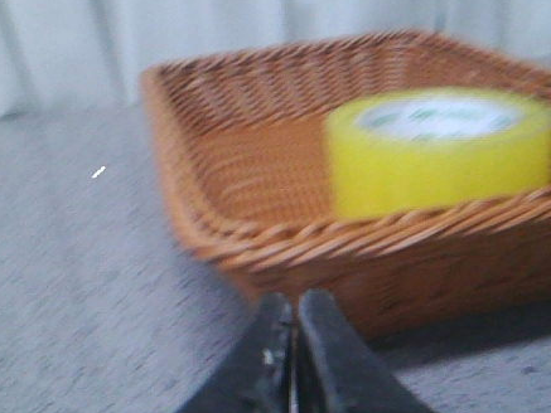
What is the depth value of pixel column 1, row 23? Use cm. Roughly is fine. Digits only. 57
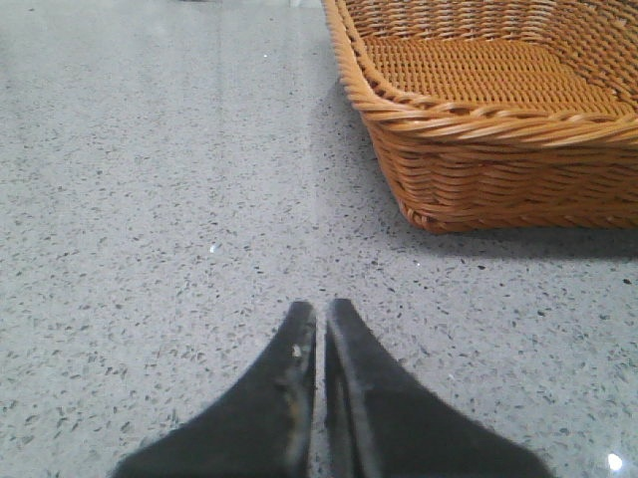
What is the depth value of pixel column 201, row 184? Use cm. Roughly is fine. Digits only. 25
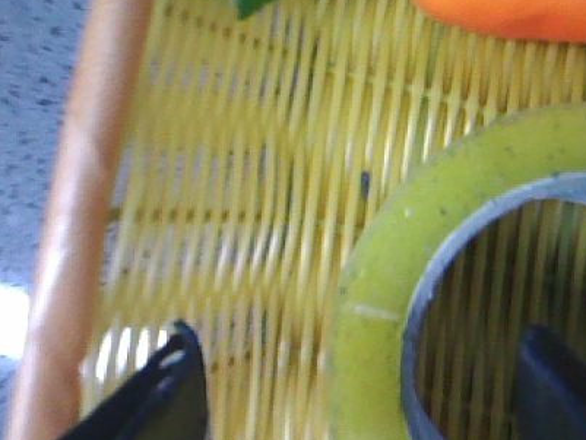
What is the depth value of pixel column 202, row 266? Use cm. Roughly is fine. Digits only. 19
